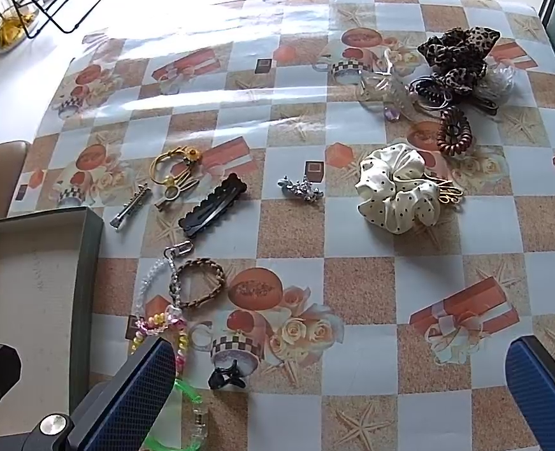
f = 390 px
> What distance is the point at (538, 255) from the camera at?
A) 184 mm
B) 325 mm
B)
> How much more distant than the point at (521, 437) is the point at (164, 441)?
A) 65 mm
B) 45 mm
A)
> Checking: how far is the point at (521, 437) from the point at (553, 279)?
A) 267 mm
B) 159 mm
B)
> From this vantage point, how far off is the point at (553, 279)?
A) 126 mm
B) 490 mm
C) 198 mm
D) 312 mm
D)
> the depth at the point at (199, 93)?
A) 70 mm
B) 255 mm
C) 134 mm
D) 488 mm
D)
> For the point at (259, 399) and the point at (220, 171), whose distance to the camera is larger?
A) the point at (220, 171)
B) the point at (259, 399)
A)
